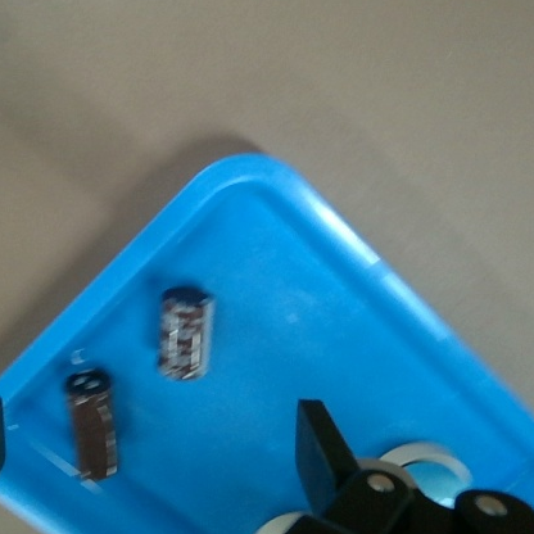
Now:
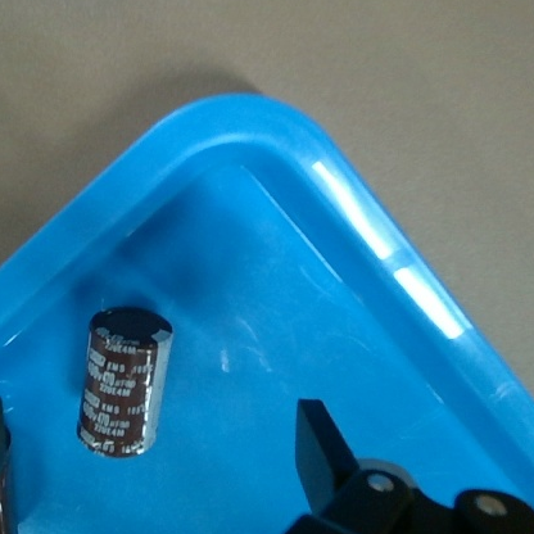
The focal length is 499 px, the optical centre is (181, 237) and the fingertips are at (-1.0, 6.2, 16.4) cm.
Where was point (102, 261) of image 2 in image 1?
[164, 260]
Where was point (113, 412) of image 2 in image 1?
[179, 351]
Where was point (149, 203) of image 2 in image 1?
[194, 221]
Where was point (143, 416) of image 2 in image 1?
[199, 353]
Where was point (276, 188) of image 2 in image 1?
[273, 206]
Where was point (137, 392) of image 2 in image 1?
[194, 336]
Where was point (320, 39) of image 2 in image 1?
[290, 111]
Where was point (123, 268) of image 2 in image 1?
[179, 262]
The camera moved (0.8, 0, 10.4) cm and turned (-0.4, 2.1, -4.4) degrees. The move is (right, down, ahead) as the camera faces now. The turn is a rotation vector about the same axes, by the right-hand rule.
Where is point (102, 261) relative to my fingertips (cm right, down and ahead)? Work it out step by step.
Match in image 1: (164, 260)
Lens distortion: small
Corrected for the turn = (164, 260) rotated by (0.4, -2.1, 4.4) degrees = (144, 254)
Parallax in x = 144 − 102 = 42 px
Pixels from centre = 144 − 181 = -37 px
Depth = (focal length × move right − pixels from centre × move ahead) ÷ parallax = (499 × 0.8 − (-37) × 10.4) ÷ 42 = (399.2 − (-384.8)) ÷ 42 = 784 ÷ 42 = 18.7 cm
Right of the camera = (x − centre x) × depth ÷ focal length = (102 − 181) × 18.7 ÷ 499 = -3.0 cm
Down from the camera = (y − centre y) × depth ÷ focal length = (261 − 237) × 18.7 ÷ 499 = 0.9 cm
From the fingertips = (right, down, depth) − fingertips = (-3.0, 0.9, 18.7) − (-1.0, 6.2, 16.4) = (-2.0, -5.3, 2.3) cm
If I closed now, would that point be between the fingertips? no
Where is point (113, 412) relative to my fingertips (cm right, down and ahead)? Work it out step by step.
Match in image 1: (179, 351)
Lens distortion: small
Corrected for the turn = (179, 351) rotated by (0.4, -2.1, 4.4) degrees = (152, 346)
Parallax in y = 346 − 412 = -66 px
Pixels from centre = 346 − 237 = 109 px
Depth = (focal length × move down − pixels from centre × move ahead) ÷ parallax = (499 × 0 − 109 × 10.4) ÷ (-66) = (0 − 1133.6) ÷ (-66) = -1133.6 ÷ (-66) = 17.2 cm
Right of the camera = (x − centre x) × depth ÷ focal length = (113 − 181) × 17.2 ÷ 499 = -2.3 cm
Down from the camera = (y − centre y) × depth ÷ focal length = (412 − 237) × 17.2 ÷ 499 = 6.0 cm
From the fingertips = (right, down, depth) − fingertips = (-2.3, 6.0, 17.2) − (-1.0, 6.2, 16.4) = (-1.3, -0.2, 0.8) cm
If I closed now, would that point be between the fingertips? maybe
